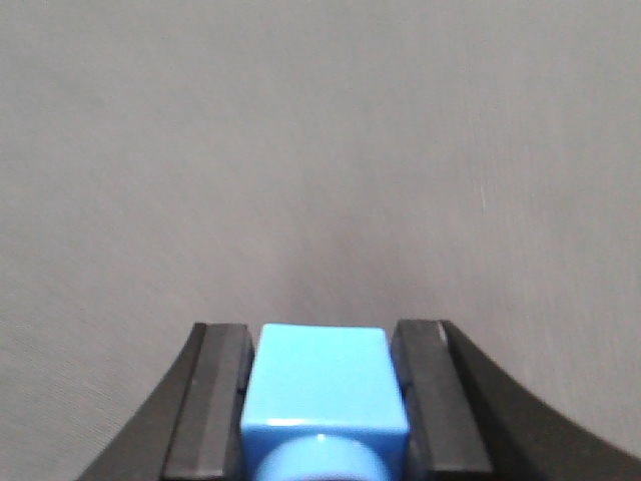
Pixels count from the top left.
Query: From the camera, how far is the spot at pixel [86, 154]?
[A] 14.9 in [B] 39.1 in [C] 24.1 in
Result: [A] 14.9 in
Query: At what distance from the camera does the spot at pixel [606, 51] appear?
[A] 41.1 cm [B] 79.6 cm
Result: [A] 41.1 cm
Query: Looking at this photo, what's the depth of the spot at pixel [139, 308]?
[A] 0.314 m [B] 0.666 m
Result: [A] 0.314 m
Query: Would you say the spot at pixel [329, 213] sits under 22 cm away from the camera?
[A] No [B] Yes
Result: [A] No
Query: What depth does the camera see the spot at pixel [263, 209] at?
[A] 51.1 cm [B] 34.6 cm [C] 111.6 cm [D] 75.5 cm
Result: [B] 34.6 cm
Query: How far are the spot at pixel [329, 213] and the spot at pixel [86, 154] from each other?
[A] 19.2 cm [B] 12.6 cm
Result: [A] 19.2 cm
